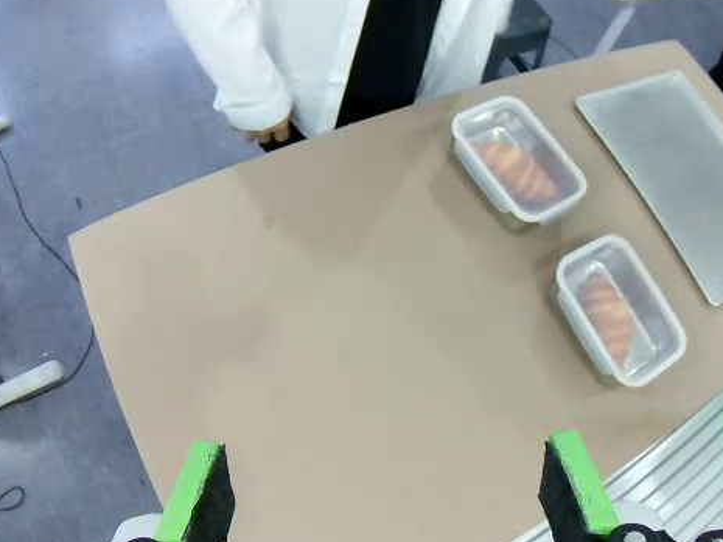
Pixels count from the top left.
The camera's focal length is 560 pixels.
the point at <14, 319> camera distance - 1486 mm
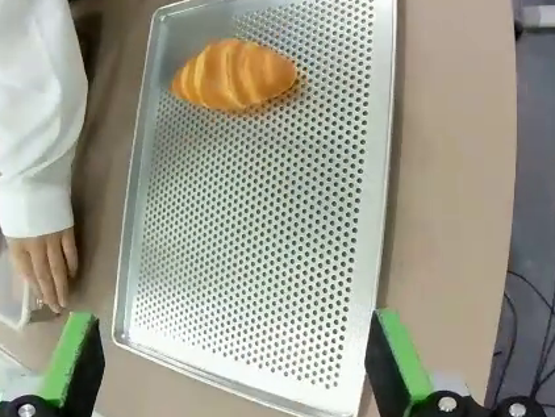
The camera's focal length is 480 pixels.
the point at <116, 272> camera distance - 548 mm
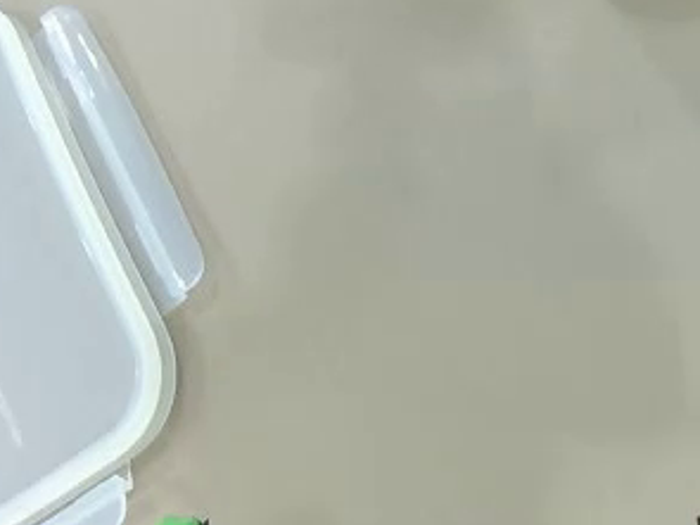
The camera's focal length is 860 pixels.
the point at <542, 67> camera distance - 257 mm
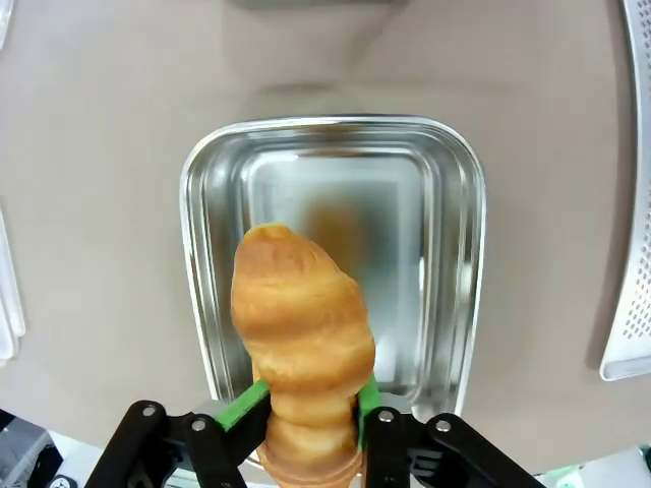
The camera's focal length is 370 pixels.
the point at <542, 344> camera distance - 215 mm
